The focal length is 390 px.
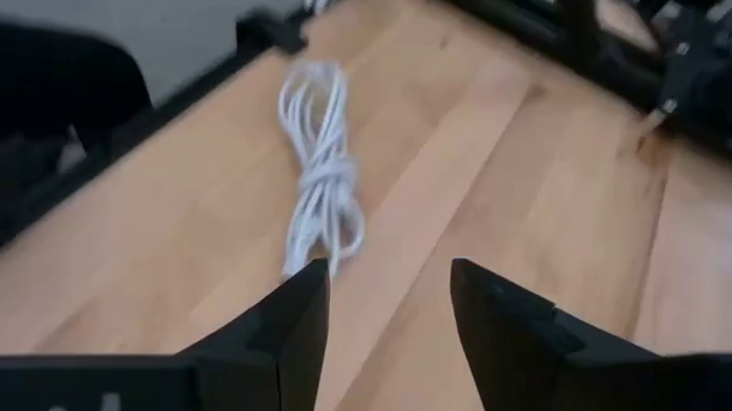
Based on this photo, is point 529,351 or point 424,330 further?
point 424,330

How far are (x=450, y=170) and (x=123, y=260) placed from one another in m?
0.221

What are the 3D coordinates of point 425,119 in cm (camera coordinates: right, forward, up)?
(4.7, 31.3, 6.9)

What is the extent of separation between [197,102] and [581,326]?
28.1 centimetres

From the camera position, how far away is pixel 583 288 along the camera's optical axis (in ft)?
0.857

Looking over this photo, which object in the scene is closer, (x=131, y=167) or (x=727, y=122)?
(x=131, y=167)

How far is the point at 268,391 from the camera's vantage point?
55mm

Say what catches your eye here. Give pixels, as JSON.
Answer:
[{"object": "white cable", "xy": [327, 181]}]

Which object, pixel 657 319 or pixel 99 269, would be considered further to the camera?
pixel 657 319

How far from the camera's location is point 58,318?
19.2cm

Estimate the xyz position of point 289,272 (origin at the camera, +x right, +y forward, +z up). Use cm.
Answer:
(-4.3, 21.8, -3.8)

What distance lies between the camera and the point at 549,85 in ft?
1.205

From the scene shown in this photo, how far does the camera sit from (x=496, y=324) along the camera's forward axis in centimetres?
8.0

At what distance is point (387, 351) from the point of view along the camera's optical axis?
0.216 metres

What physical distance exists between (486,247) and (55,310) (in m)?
0.251

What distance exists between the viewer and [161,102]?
271 mm

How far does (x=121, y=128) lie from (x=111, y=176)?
0.038m

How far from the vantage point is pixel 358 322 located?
221 mm
